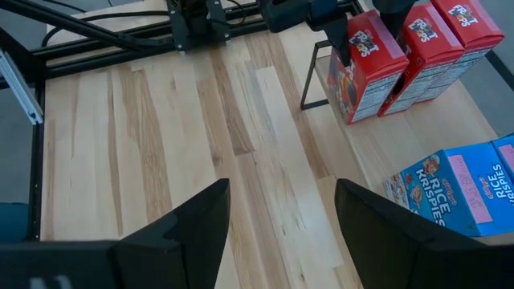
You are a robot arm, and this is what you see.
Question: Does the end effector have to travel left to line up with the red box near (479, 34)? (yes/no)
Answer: No.

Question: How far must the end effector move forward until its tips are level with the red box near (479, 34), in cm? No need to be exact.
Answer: About 19 cm.

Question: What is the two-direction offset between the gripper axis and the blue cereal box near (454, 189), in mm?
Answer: 149 mm right, 52 mm down.

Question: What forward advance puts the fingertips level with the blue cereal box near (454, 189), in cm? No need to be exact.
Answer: About 9 cm.

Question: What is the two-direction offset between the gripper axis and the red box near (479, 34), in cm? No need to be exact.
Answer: 21 cm right, 7 cm up.

